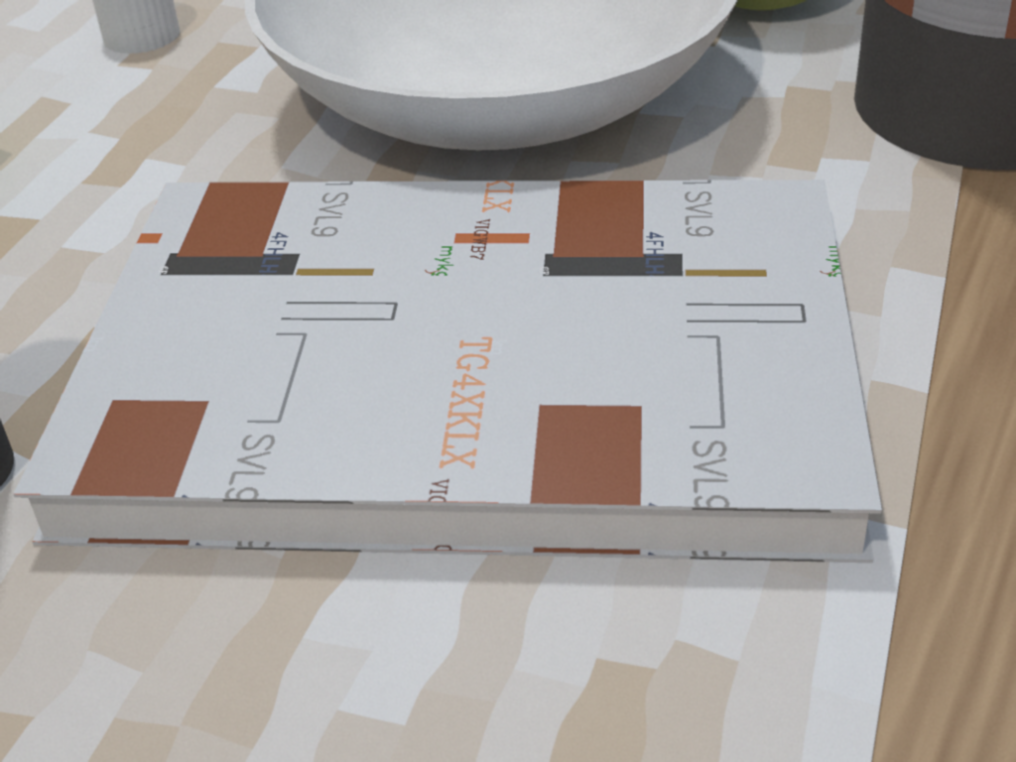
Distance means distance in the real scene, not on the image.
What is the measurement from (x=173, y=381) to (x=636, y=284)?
111mm

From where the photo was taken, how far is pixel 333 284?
0.343 meters

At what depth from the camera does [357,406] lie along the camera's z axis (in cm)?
30.7

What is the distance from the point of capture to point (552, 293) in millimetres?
335

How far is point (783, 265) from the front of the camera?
33.9 centimetres

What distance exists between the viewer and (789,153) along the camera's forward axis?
40.7cm

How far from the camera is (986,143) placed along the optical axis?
389mm

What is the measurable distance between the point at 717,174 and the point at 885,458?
122mm

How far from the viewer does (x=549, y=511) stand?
285 mm

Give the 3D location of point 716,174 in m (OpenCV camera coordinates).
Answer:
(0.060, -0.059, 0.400)

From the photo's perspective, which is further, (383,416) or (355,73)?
(355,73)

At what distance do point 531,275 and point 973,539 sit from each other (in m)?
0.119

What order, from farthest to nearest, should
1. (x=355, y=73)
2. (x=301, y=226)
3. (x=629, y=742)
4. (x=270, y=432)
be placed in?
(x=355, y=73) > (x=301, y=226) > (x=270, y=432) > (x=629, y=742)

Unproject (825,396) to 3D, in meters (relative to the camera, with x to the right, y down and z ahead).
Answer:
(0.068, 0.003, 0.302)

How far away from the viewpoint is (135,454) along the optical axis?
29.9 centimetres

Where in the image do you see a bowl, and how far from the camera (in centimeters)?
(485, 62), 45.1 centimeters

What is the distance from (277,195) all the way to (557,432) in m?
0.122

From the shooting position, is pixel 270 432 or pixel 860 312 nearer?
pixel 270 432
